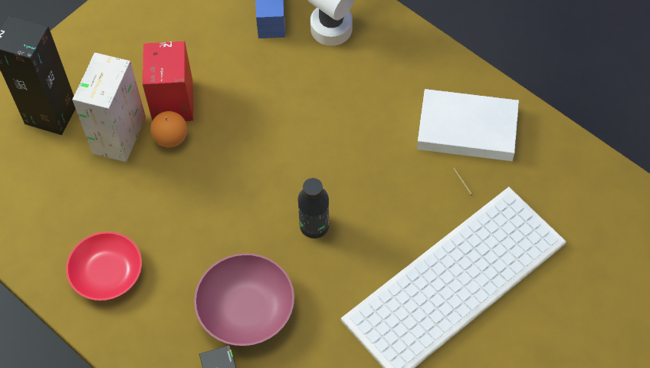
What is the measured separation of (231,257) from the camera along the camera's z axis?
5.893ft

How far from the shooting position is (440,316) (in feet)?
5.790

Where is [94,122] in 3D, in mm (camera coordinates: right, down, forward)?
(-366, -98, 1832)

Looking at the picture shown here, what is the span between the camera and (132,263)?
1.823 meters

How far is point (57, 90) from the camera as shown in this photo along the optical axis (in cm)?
188.1

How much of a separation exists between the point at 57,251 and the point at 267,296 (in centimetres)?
34.8

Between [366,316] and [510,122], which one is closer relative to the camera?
[366,316]

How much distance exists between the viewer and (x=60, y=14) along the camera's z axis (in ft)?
9.305

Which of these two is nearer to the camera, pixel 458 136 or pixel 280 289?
pixel 280 289

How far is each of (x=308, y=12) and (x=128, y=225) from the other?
514mm

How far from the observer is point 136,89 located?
1.885 metres

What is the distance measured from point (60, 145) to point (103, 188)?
115 mm

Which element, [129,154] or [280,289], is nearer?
[280,289]

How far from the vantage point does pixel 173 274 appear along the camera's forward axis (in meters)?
1.823

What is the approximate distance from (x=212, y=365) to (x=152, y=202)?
1.046 ft

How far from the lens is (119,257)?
183.4 centimetres

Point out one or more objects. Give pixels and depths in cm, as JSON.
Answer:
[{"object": "bowl", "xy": [244, 299], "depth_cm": 179.7}, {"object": "keyboard", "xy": [453, 282], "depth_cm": 179.2}]

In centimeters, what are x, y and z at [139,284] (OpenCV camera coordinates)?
(-29.1, 15.9, 181.5)
